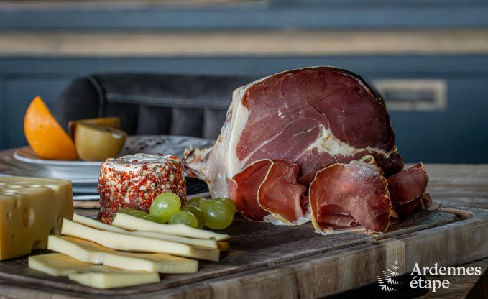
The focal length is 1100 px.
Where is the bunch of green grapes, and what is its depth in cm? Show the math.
Location: (189, 212)
Endpoints: (120, 209), (235, 212)
Apparent size = sqrt((235 - 120)^2 + (212 - 209)^2) = 115 px
Real size: about 10.5 cm
Depth = focal length * real size / apparent size = 1100 * 10.5 / 115 = 100.4 cm
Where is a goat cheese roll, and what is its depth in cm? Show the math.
Location: (138, 182)
Endpoints: (99, 193), (182, 168)
Apparent size = sqrt((182 - 99)^2 + (193 - 168)^2) = 87 px
Real size: about 8.3 cm
Depth = focal length * real size / apparent size = 1100 * 8.3 / 87 = 104.9 cm
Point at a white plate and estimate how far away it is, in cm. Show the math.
Location: (93, 168)
Endpoints: (28, 171), (212, 141)
Apparent size = sqrt((212 - 28)^2 + (171 - 141)^2) = 186 px
Real size: about 22.0 cm
Depth = focal length * real size / apparent size = 1100 * 22.0 / 186 = 130.1 cm
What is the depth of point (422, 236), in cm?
100.4
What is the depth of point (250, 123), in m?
1.090
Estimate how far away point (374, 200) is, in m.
1.005
